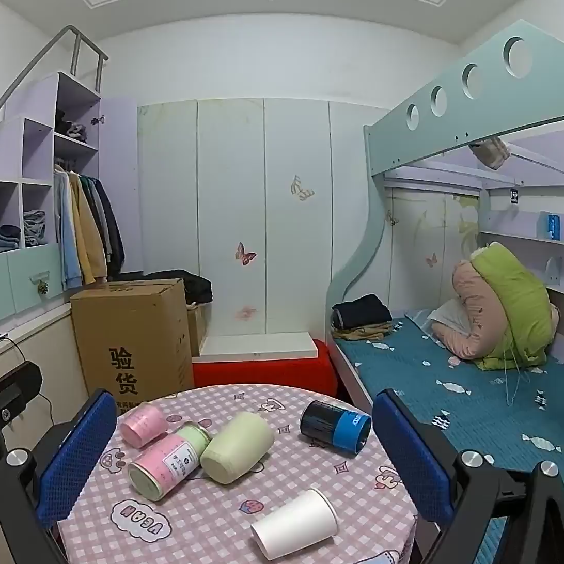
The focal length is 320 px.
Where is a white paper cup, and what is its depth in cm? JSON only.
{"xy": [308, 519], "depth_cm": 29.5}
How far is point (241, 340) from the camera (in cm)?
193.0
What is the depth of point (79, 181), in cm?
138.1
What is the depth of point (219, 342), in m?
1.905
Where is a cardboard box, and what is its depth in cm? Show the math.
Pixel: (198, 312)
Edge pixels: (197, 304), (197, 356)
Apparent span = 356 − 304 = 52 px
Physical span ≈ 28.4 cm
Depth = focal length × physical span ÷ apparent span = 320 × 28.4 ÷ 52 = 174.8 cm
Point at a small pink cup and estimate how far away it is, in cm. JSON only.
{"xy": [141, 426], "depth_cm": 51.1}
